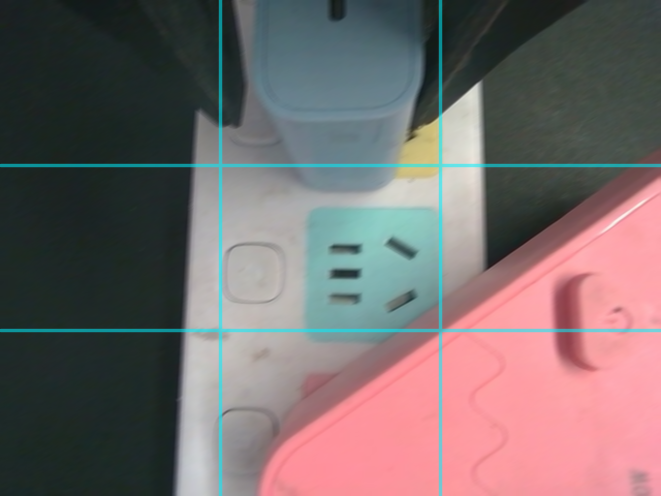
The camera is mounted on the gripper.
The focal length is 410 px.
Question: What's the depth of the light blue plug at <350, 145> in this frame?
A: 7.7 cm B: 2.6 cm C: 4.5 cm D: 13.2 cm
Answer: A

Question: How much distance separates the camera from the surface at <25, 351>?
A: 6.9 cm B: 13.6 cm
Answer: B

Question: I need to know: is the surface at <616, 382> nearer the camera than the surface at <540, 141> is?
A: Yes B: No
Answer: A

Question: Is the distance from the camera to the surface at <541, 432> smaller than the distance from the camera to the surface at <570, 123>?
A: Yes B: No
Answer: A

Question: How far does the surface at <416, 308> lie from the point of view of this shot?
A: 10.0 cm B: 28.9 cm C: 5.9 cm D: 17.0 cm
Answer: A

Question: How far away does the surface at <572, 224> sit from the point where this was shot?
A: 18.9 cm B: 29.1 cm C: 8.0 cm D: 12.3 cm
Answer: C

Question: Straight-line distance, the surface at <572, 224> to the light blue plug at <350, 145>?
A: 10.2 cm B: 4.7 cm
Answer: B

